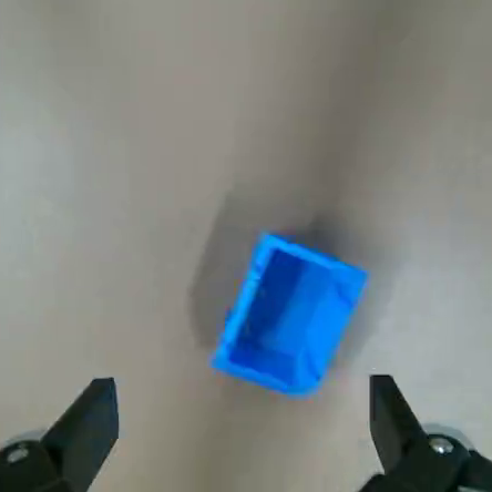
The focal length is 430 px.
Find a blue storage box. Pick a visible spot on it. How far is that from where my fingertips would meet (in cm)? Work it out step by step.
Where the fingertips would meet: at (247, 378), depth ≈ 15.6 cm
Blue storage box: at (289, 315), depth ≈ 52.2 cm
Forward = object depth − fingertip depth = 52.2 − 15.6 = 36.6 cm
Right of the fingertips ≈ 3.2 cm
Down from the fingertips ≈ 5.1 cm
Total distance = √(forward² + right² + down²) = √(36.6² + 3.2² + 5.1²) = 37.1 cm
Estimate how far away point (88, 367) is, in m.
0.53
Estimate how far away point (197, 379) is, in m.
0.53
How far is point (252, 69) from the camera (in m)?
0.47
